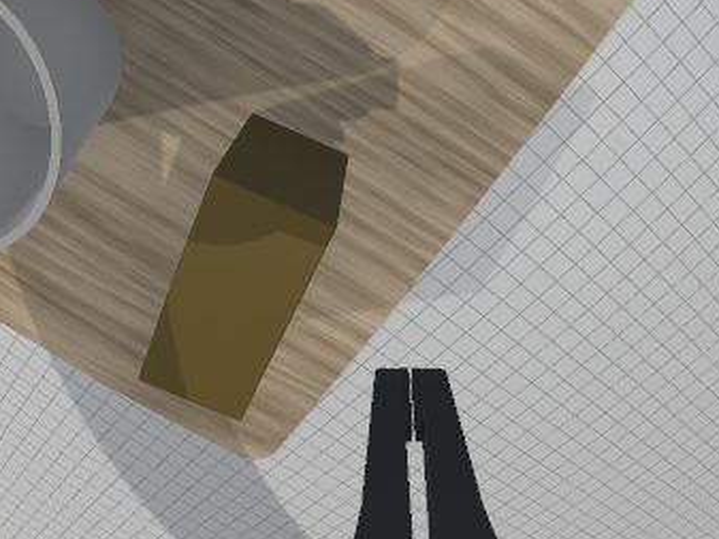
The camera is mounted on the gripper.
Can you tell how far pixel 711,431 is from the camera?
a. 31 centimeters
b. 63 centimeters
Answer: a. 31 centimeters
how far away is the block at pixel 246,265 from the camera in this shot
a. 20 centimeters
b. 11 centimeters
c. 61 centimeters
d. 35 centimeters
Answer: a. 20 centimeters
What is the Euclidean distance between pixel 628,124 and the block at pixel 246,265?
a. 32 centimeters
b. 69 centimeters
c. 15 centimeters
Answer: c. 15 centimeters
